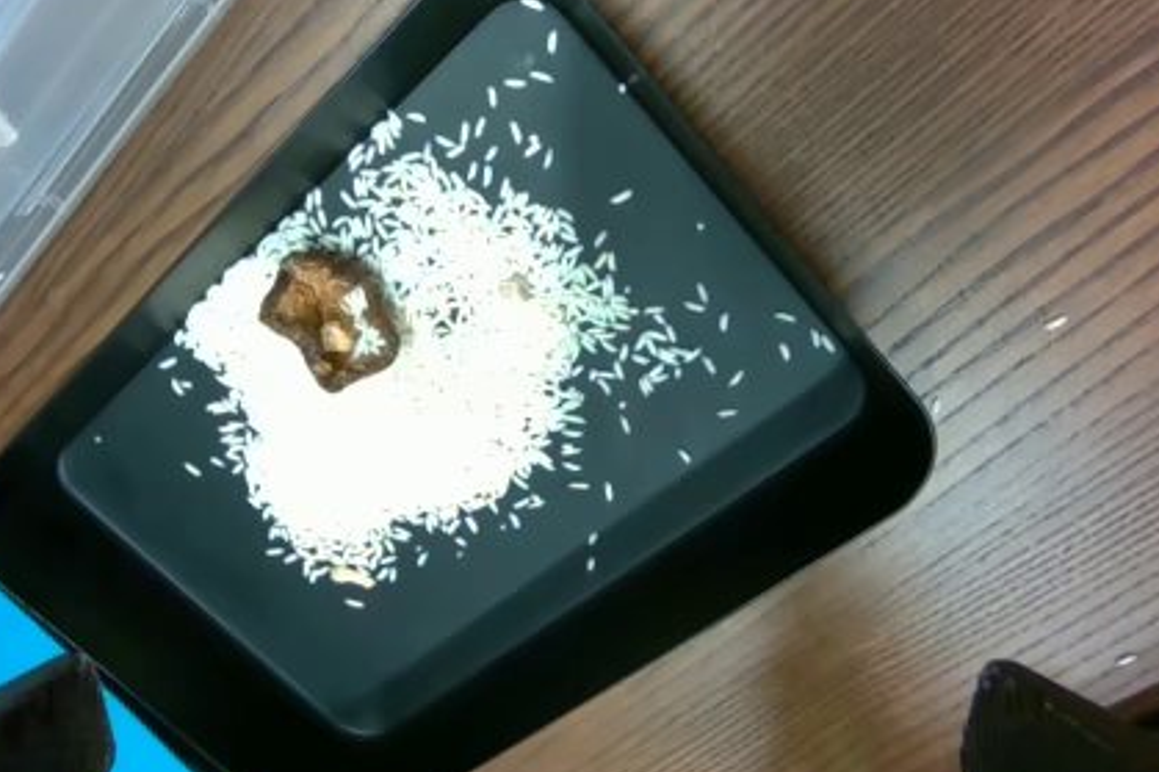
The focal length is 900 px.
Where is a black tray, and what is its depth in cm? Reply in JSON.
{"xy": [488, 690], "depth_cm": 33.7}
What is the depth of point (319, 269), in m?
0.271
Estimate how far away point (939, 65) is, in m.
0.242
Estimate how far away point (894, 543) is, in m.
0.302
